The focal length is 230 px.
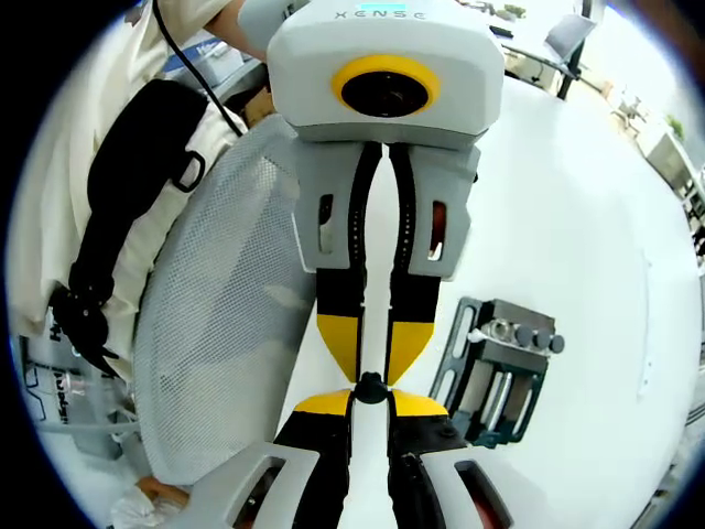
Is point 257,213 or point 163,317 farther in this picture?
point 257,213

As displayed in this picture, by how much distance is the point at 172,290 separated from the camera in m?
0.177

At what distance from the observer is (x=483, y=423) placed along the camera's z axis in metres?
0.185

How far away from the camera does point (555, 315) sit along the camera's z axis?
22.6 cm

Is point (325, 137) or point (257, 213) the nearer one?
point (325, 137)

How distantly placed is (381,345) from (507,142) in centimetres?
40.1

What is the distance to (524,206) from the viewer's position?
0.890ft

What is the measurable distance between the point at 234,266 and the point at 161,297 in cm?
9.3

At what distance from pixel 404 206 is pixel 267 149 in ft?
0.675

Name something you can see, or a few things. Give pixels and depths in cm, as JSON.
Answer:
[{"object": "vials", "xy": [528, 335], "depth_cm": 17.7}]

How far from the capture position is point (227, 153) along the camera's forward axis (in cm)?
19.1

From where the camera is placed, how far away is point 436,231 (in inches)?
3.88

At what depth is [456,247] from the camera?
0.098m

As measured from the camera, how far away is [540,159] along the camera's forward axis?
29.0cm

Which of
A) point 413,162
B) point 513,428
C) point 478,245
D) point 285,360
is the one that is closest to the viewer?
point 413,162

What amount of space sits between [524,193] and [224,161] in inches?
15.78

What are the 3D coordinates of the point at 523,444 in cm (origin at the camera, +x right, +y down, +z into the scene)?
(20.5, 21.1, 18.7)

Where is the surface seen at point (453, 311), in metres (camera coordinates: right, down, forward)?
(0.103, 0.037, 0.252)
